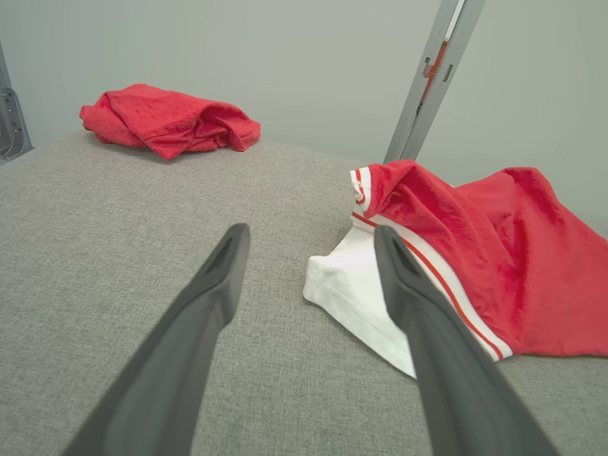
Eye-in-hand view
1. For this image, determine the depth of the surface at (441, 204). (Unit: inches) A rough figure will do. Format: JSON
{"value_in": 9}
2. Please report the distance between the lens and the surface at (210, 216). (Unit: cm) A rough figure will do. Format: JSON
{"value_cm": 27}
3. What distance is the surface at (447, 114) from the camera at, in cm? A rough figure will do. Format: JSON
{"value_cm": 69}
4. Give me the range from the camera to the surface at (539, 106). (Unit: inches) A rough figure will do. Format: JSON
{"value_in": 26}
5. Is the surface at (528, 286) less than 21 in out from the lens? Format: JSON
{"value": true}
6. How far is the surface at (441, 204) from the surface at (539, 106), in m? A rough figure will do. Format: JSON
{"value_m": 0.64}
